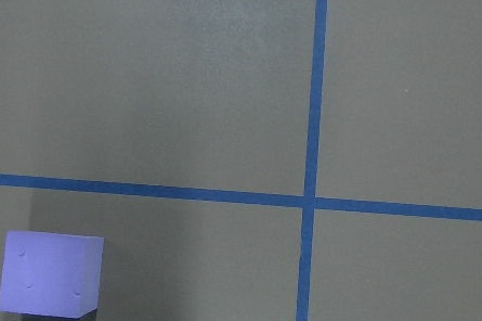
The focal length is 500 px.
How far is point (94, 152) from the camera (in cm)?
43.9
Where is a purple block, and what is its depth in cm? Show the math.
Location: (51, 270)
Opposite edges: (47, 315), (54, 233)
Size in pixels = √((54 − 47)² + (315 − 233)²) = 82 px
Actual size ≈ 6.0 cm
Depth = focal length × actual size / size in pixels = 500 × 6.0 / 82 = 36.6 cm
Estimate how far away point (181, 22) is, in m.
0.446
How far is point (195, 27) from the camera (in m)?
0.445
